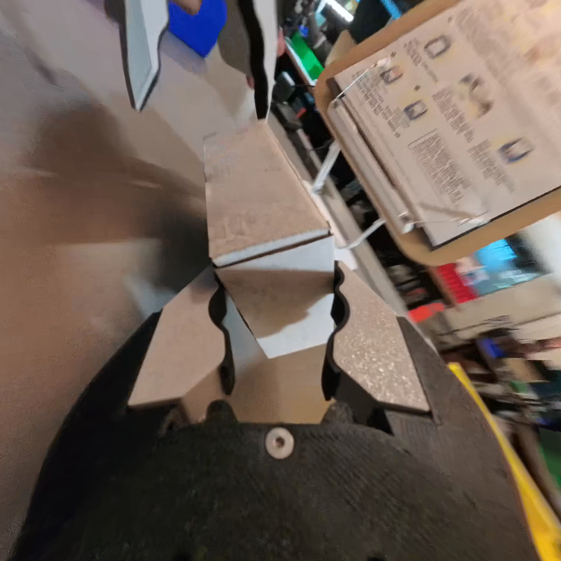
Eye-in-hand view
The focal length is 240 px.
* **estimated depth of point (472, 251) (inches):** 11.9
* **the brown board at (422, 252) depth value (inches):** 12.4
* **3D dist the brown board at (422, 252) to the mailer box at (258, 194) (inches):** 11.1
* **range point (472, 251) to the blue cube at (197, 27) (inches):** 21.3
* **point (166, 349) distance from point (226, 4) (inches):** 10.6
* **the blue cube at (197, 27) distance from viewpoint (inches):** 15.1
